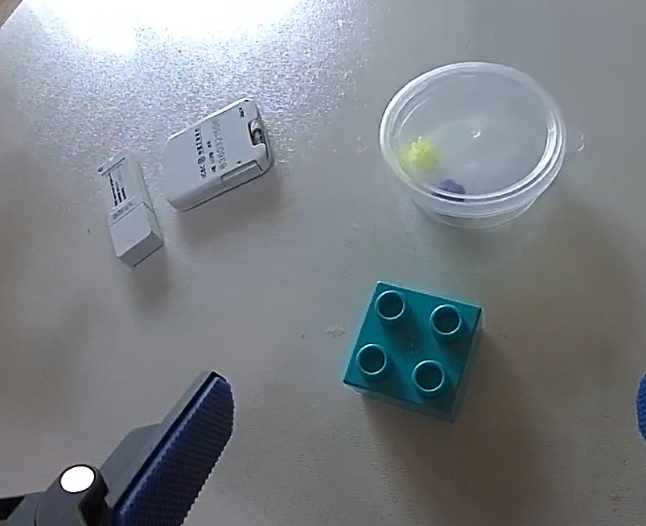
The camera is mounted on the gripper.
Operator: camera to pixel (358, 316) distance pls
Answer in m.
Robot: ~0.160 m
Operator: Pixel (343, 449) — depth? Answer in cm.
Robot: ~14.5 cm
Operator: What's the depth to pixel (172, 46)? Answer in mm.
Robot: ~256 mm
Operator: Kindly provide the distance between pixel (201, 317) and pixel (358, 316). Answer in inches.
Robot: ~2.3 in
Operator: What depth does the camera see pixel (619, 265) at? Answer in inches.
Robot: ~5.5 in
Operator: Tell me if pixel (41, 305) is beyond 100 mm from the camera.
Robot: yes
